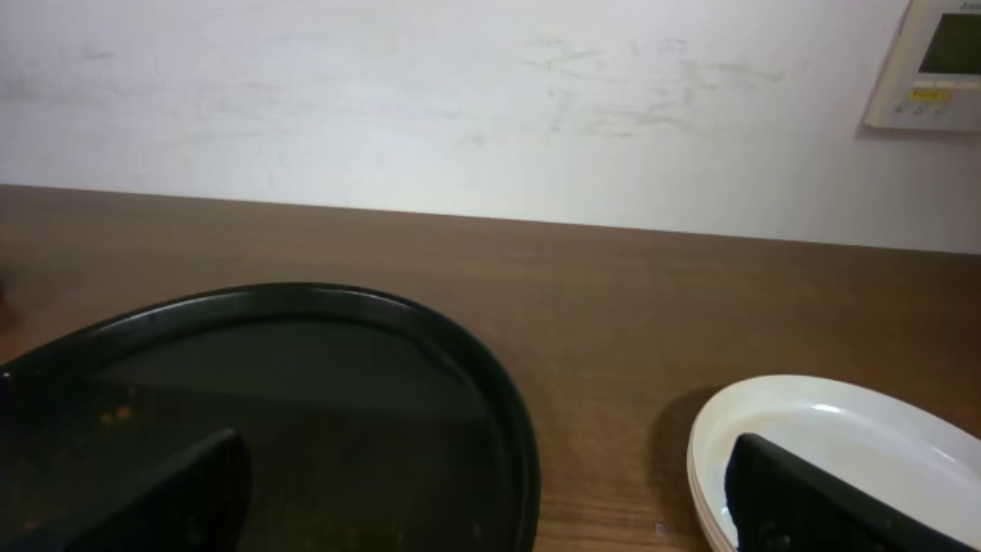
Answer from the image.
Left of the end effector or right of it, where's the plate near x=883, y=445? Answer in a sentence.
I'd say right.
how far forward must the claw go to be level with the plate near x=883, y=445
Tell me briefly.
Close to 170 mm.
